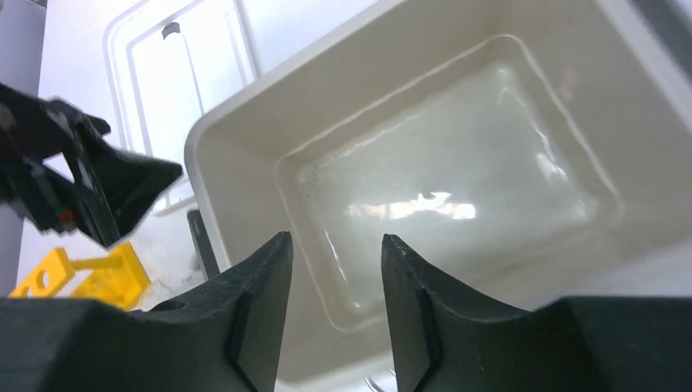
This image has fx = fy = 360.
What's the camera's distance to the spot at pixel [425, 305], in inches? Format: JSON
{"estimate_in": 3}
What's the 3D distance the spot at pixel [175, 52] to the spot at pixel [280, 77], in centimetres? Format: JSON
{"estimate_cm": 30}
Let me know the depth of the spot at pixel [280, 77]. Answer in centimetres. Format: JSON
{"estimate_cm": 26}
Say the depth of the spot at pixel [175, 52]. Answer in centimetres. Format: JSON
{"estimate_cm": 47}
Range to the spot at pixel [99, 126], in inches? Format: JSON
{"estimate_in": 12}
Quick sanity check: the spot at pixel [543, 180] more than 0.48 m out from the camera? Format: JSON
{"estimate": false}
